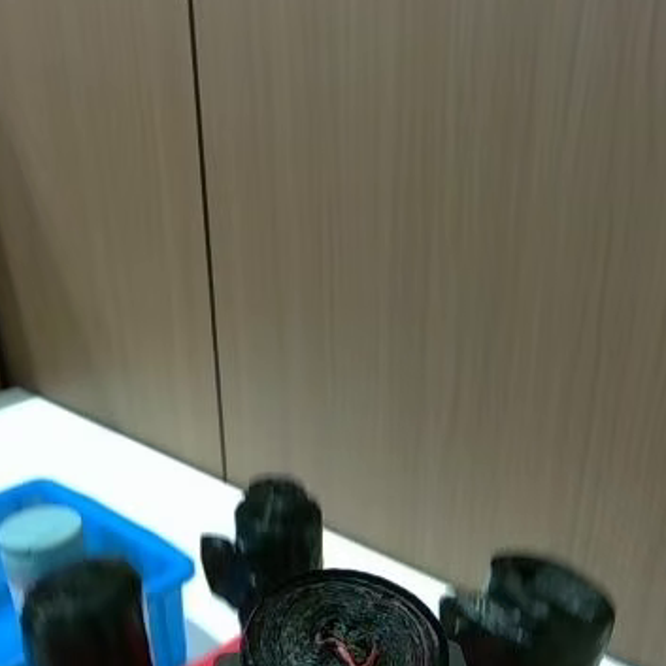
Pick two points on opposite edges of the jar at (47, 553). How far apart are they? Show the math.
True span ~ 4.5 cm
Endpoints: (4, 564), (83, 544)
Span in pixels = sqrt((83 - 4)**2 + (564 - 544)**2) = 81 px
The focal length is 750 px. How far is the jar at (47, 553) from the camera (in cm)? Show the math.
Depth = focal length * true span / span in pixels = 750 * 4.5 / 81 = 41.7 cm
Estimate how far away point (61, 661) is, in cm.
24.7
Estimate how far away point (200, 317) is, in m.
0.632
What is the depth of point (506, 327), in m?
0.440
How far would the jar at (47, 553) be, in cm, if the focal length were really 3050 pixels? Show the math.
Depth = focal length * true span / span in pixels = 3050 * 4.5 / 81 = 169.4 cm
